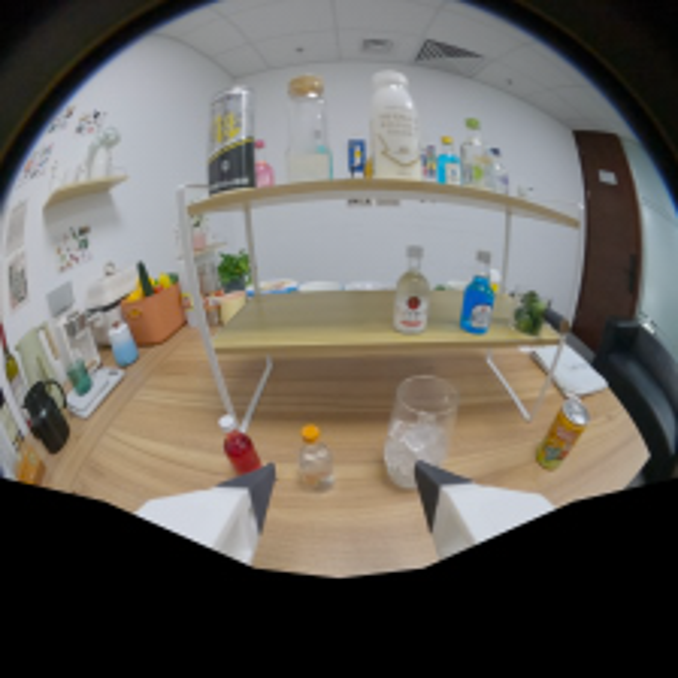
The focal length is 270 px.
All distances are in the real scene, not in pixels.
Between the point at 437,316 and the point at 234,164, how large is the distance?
0.32 meters

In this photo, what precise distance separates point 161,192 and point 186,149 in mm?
385

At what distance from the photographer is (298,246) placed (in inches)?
77.25

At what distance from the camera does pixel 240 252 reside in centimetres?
140.8

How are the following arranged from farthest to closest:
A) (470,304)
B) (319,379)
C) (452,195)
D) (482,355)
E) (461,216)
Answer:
1. (461,216)
2. (482,355)
3. (319,379)
4. (470,304)
5. (452,195)

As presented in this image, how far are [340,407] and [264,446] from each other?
0.14 metres

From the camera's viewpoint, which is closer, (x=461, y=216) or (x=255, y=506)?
(x=255, y=506)

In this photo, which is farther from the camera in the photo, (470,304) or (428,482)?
(470,304)

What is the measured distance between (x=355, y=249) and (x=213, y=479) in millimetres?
1923

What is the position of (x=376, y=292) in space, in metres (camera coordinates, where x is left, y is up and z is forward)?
(-0.065, 0.084, 0.449)

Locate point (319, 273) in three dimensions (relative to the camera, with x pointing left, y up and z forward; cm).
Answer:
(15.8, 53.5, 206.3)

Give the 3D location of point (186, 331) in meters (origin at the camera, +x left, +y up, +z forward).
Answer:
(0.481, 0.030, 0.733)

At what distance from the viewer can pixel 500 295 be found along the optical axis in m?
0.43

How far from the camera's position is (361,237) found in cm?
192.1

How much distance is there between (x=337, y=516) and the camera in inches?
10.00

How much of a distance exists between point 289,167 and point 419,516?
0.40 meters

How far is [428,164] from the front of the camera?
5.321ft

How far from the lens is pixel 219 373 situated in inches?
12.21

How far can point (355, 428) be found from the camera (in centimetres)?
38.4

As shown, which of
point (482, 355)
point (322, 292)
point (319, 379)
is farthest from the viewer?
point (482, 355)

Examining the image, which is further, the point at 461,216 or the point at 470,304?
the point at 461,216

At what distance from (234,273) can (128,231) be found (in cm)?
67.7

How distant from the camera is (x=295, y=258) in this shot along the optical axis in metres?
2.01
